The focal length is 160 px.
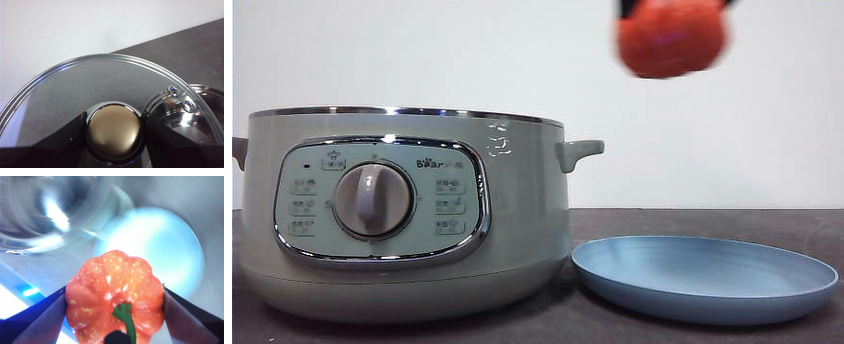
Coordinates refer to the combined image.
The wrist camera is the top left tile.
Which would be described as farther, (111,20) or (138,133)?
(111,20)

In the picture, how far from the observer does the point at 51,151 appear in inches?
2.91

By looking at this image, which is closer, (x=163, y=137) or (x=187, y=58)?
(x=163, y=137)

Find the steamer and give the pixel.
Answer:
[196,116]

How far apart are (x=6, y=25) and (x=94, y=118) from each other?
0.697m

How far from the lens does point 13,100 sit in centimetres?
16.4

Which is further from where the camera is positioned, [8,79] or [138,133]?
[8,79]

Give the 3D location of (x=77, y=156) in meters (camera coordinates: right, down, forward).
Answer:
(-0.025, 0.047, 0.105)

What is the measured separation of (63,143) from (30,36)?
2.350 ft

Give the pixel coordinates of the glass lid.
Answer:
[70, 91]

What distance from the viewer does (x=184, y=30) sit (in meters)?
0.873

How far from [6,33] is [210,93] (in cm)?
75.0

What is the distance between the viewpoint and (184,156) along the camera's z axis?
0.220 ft

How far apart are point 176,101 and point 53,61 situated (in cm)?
71.4

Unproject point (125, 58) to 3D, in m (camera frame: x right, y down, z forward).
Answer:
(0.013, -0.031, 0.190)

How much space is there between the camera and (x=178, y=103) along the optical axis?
0.185 meters

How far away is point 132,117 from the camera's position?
11.2cm

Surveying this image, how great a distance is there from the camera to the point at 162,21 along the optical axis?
0.791 m

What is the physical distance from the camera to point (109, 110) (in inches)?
4.45
